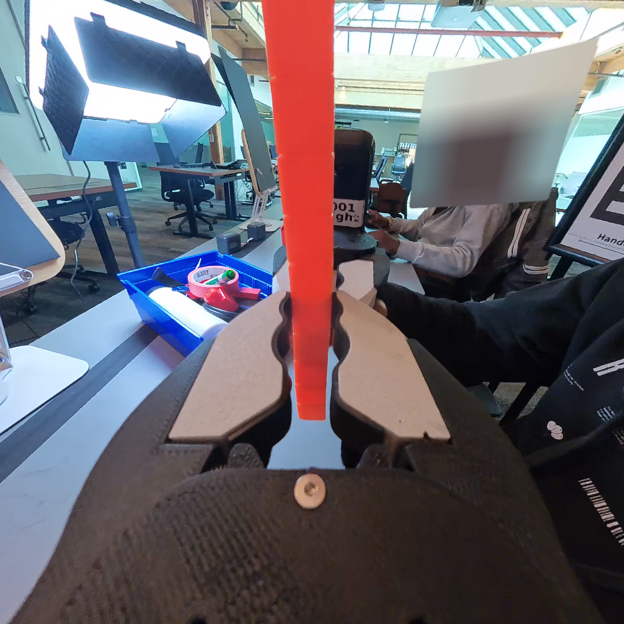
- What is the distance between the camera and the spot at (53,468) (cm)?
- 29.3 centimeters or so.
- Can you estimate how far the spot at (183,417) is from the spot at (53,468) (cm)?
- 37.2 centimeters or so.
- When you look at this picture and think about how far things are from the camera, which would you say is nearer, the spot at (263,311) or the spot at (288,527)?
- The spot at (288,527) is the nearer one.
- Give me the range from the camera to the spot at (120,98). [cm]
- Roughly 47.0 centimeters from the viewpoint.
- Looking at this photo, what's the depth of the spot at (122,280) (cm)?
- About 48.1 centimeters from the camera.
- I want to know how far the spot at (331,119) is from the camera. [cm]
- About 8.4 centimeters.
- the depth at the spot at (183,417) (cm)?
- It's roughly 6.7 centimeters from the lens.
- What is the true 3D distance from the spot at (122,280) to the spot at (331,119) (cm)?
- About 53.2 centimeters, straight-line.
